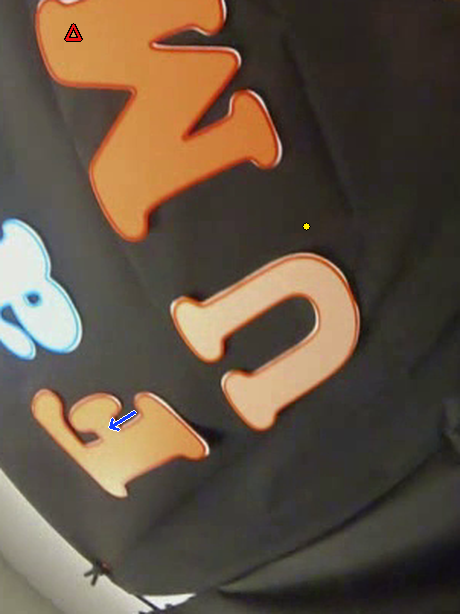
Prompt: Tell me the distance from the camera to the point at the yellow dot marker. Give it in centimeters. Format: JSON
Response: {"value_cm": 78.5}

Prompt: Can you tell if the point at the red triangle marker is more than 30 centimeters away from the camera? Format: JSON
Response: {"value": true}

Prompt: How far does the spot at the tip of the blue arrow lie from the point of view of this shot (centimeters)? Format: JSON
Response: {"value_cm": 94.2}

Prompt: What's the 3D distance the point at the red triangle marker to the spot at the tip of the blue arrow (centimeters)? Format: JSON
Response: {"value_cm": 70.2}

